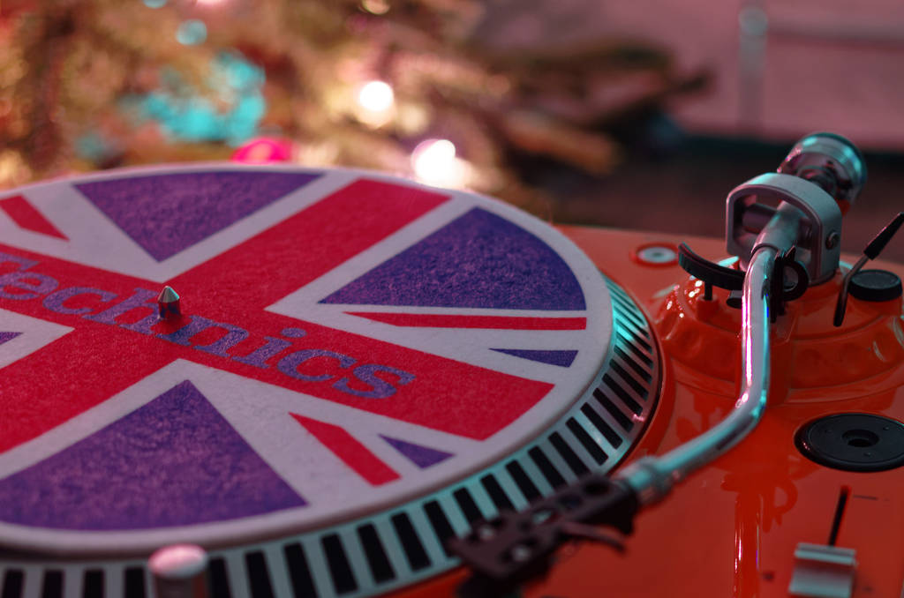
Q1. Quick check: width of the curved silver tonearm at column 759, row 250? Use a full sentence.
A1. The span of the curved silver tonearm at column 759, row 250 from edge to edge is 3.5 cm.

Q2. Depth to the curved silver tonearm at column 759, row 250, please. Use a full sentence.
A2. Relative to the camera, the curved silver tonearm at column 759, row 250 sits at a depth of 47.3 cm.

